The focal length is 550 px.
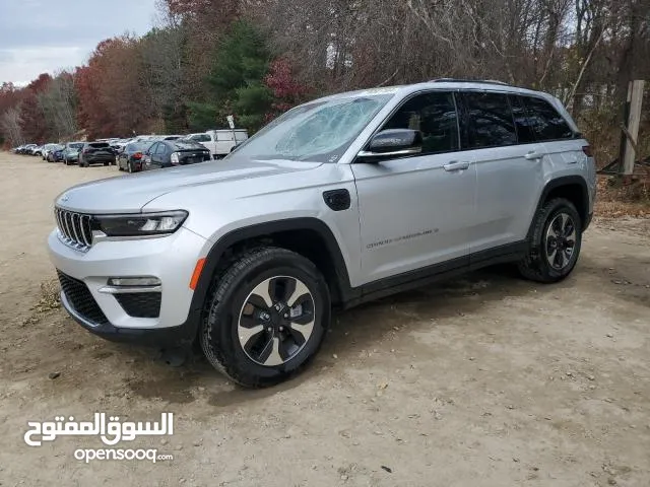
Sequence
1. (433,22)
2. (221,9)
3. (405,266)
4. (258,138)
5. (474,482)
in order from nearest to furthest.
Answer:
(474,482), (405,266), (258,138), (433,22), (221,9)

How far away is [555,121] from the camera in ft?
16.8

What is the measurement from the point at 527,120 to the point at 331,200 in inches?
94.7

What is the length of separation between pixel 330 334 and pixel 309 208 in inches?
48.7

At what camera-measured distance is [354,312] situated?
180 inches

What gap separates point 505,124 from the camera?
461 cm

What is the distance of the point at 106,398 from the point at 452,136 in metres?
3.01

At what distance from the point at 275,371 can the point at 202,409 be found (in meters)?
0.47

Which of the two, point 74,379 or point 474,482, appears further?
point 74,379

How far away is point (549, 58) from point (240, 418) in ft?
48.9

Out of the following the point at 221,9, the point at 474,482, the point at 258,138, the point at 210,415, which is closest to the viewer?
the point at 474,482

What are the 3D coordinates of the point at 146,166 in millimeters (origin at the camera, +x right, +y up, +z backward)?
(-6214, 2673, -19109)

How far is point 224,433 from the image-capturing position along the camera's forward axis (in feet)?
9.44

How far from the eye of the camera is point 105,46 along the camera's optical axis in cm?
7850

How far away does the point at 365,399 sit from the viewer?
3.16m

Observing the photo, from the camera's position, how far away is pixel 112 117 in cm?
6556

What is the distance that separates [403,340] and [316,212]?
1.26 metres

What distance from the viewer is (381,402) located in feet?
10.2

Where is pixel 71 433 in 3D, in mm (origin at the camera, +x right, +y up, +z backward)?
(-1359, -1021, -2939)

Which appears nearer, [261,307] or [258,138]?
[261,307]

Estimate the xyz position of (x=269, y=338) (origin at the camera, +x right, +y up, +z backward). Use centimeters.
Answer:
(-33, -57, -326)

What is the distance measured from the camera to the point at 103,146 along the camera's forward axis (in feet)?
109

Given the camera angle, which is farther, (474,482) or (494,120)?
(494,120)
